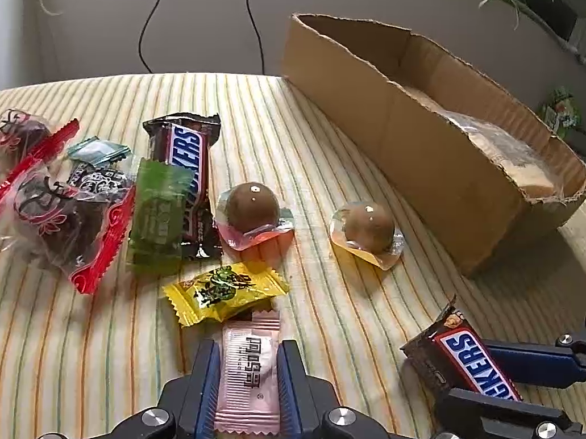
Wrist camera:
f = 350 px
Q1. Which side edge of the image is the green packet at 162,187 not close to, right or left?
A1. right

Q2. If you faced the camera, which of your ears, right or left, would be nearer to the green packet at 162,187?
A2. right

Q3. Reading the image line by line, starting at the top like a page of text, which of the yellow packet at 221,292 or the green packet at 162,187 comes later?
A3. the yellow packet

